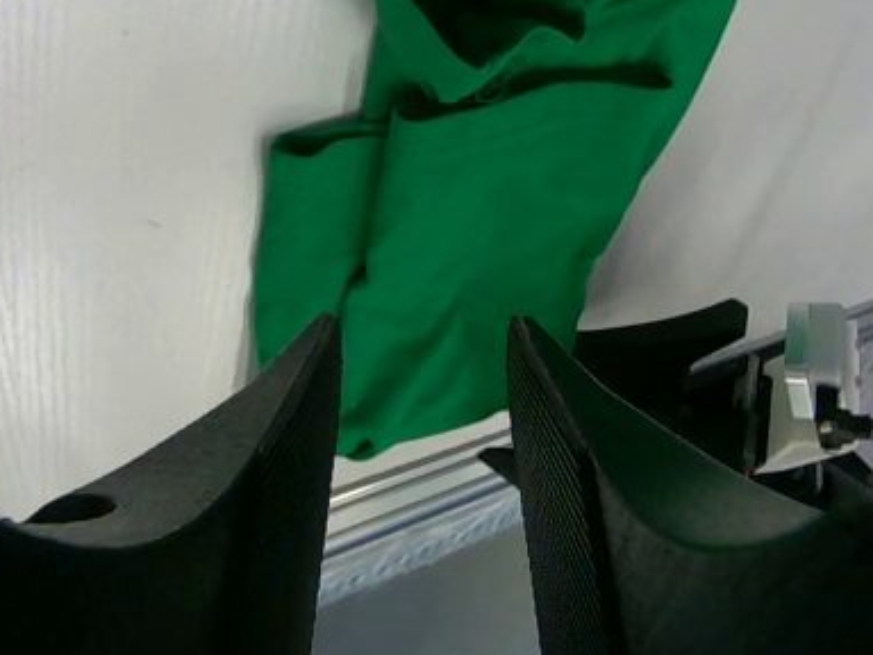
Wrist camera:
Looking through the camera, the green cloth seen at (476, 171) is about 0.347 meters away.
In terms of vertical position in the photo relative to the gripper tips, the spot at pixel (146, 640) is further down.
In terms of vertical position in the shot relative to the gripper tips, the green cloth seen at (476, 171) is further up.
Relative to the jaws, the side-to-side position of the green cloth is 0.018 meters to the right.
